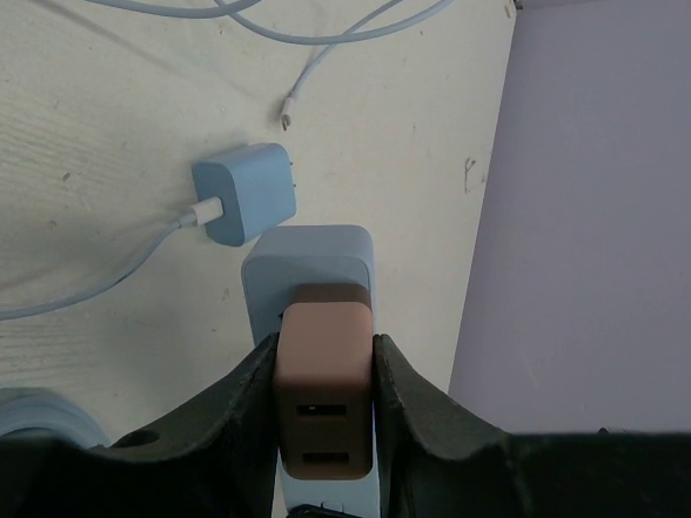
Input: Report the depth value at the spot at (435, 204). Measure in cm. No need to be exact.
Output: 49 centimeters
Input: From the camera, how far is the spot at (655, 240)? Measure in cm. No need to be exact.
Output: 59 centimeters
Input: Tell me how far into the scene the spot at (350, 237) sits, measured from the camera. Measure in cm. No need to be exact.
Output: 15 centimeters
Input: Say whether the spot at (686, 259) is located less than 100 centimeters from the camera that shot this. (Y/N)
Output: Y
Input: The spot at (435, 204) is how far from the spot at (396, 298)? Measure in cm. No need to be exact.
Output: 12 centimeters
Input: In this picture, how far from the camera is the spot at (651, 8)? Measure in cm. No need to be exact.
Output: 62 centimeters
Input: Length of the straight line joining the spot at (677, 416) and the spot at (651, 8)? Measure in cm. No need to be exact.
Output: 54 centimeters
